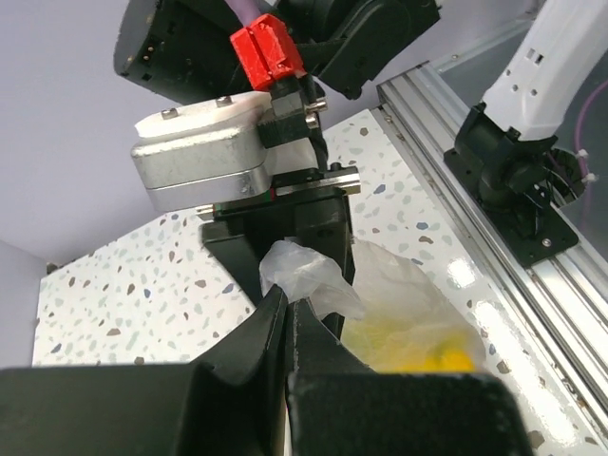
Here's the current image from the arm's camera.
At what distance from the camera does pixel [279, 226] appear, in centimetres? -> 18.5 centimetres.
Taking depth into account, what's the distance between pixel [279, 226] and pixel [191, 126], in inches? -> My estimate is 3.1 inches.
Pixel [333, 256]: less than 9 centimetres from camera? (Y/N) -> N
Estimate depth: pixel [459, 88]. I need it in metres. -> Estimated at 0.598 metres.
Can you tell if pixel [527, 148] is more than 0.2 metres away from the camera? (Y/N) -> Y
